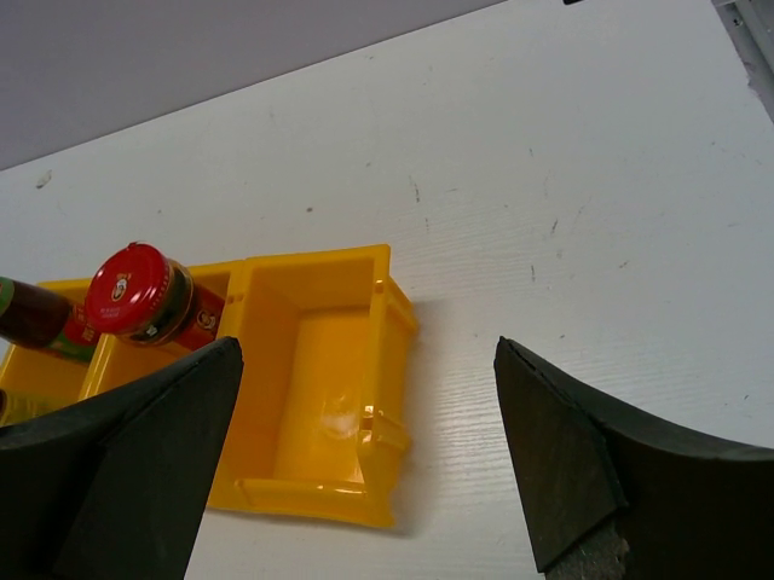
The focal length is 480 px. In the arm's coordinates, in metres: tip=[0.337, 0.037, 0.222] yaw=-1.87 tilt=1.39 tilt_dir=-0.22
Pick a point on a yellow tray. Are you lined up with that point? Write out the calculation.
Yellow tray: at (323, 325)
Where the gripper would land if it went straight down: (484, 455)
Gap right in the image: about -0.127 m
Gap up in the image: about 0.113 m
Image right, in the arm's axes = (cos(yaw), sin(yaw)) = (cos(-1.87), sin(-1.87)) = (-0.295, -0.956)
Image up, in the arm's axes = (-sin(yaw), cos(yaw)) = (0.956, -0.295)
Move = gap right * image right + gap up * image up = -0.127 * (-0.295, -0.956) + 0.113 * (0.956, -0.295) = (0.145, 0.088) m
Target = tip + move = (0.337, 0.037) + (0.145, 0.088) = (0.482, 0.125) m
Distance to move = sqrt(0.145^2 + 0.088^2) = 0.170 m
Lined up (within 0.02 m)? 0.170 >= 0.02, so no
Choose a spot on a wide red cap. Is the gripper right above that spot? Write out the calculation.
Wide red cap: at (127, 290)
Where the gripper would land if it went straight down: (484, 455)
Gap right in the image: about -0.201 m
Gap up in the image: about 0.091 m
Image right, in the arm's axes = (cos(yaw), sin(yaw)) = (cos(-1.87), sin(-1.87)) = (-0.295, -0.956)
Image up, in the arm's axes = (-sin(yaw), cos(yaw)) = (0.956, -0.295)
Move = gap right * image right + gap up * image up = -0.201 * (-0.295, -0.956) + 0.091 * (0.956, -0.295) = (0.146, 0.165) m
Target = tip + move = (0.337, 0.037) + (0.146, 0.165) = (0.483, 0.202) m
Distance to move = sqrt(0.146^2 + 0.165^2) = 0.220 m
Lined up (within 0.02 m)? 0.220 >= 0.02, so no
